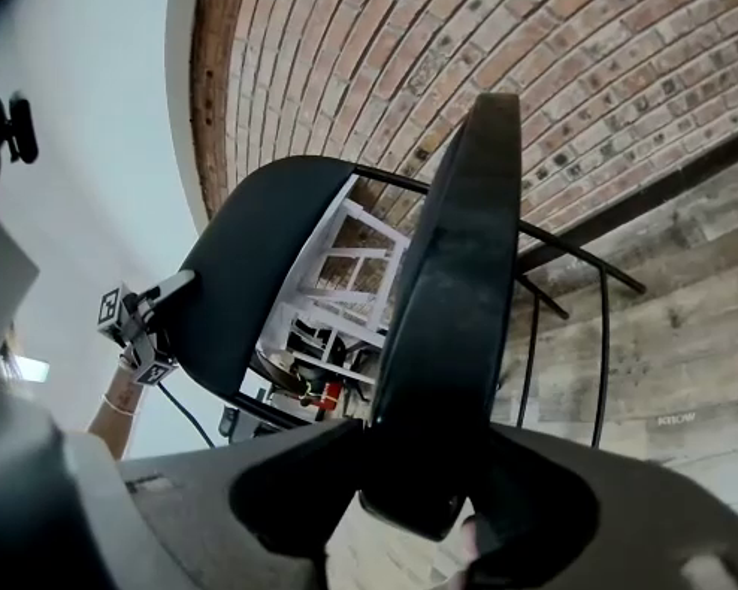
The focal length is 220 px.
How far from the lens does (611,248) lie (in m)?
0.448

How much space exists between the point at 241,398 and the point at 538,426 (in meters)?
0.703

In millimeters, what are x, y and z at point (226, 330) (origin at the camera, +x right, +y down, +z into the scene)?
(-193, 46, 288)

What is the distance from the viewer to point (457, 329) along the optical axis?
0.078 m

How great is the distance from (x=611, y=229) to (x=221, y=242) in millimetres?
1003

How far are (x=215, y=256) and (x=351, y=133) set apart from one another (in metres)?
0.525

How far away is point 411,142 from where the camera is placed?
56.4cm

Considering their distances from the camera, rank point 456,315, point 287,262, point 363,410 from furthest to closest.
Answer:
point 363,410 > point 287,262 > point 456,315

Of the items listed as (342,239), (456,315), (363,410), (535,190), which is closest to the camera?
(456,315)

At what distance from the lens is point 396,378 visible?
0.259 feet

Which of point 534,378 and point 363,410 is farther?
point 363,410

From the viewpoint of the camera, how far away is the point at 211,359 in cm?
28.4

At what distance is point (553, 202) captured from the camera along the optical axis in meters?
0.521

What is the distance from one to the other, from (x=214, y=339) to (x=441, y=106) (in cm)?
66.8

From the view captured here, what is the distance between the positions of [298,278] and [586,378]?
806mm

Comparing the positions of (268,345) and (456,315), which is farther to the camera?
(268,345)

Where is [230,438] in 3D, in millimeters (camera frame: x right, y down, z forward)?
(-1280, 1237, 1717)

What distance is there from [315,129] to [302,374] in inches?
53.39

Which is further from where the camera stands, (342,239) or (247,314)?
(342,239)

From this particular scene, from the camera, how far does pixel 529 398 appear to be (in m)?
0.532

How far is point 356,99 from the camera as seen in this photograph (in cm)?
50.9

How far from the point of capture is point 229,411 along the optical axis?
180.6cm

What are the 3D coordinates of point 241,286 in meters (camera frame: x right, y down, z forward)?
(-0.178, -0.013, 0.305)
